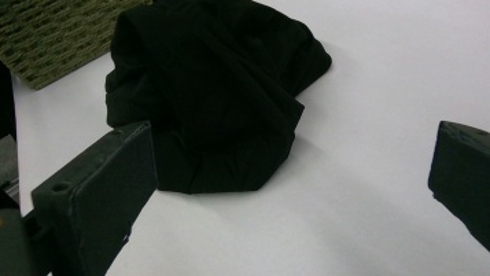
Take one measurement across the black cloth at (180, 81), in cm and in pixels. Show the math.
Actual span ≈ 13.7 cm
Edges: (111, 49), (294, 135)
Apparent span = √((294 - 111)² + (135 - 49)²) = 202 px
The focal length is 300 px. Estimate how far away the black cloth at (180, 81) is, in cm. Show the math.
Depth = focal length · actual span / apparent span = 300 · 13.7 / 202 = 20.3 cm
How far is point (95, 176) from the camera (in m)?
0.06
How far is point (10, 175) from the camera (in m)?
1.21
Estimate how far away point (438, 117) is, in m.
0.21
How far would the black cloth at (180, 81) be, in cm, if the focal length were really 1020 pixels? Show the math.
Depth = focal length · actual span / apparent span = 1020 · 13.7 / 202 = 69.2 cm
